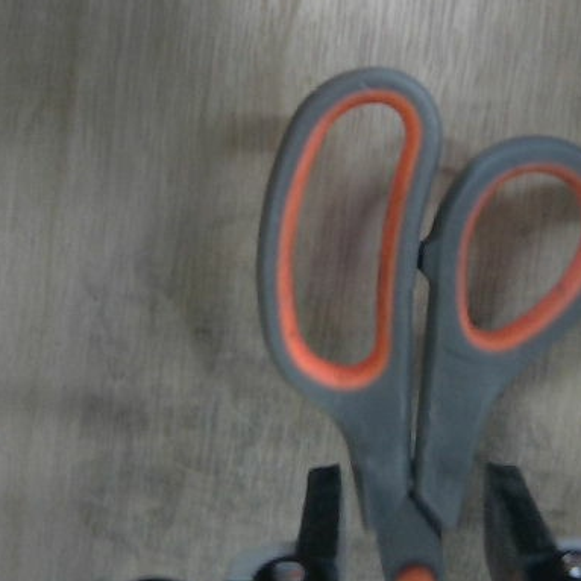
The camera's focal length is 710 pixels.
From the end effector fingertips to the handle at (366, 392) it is 1.2 inches.
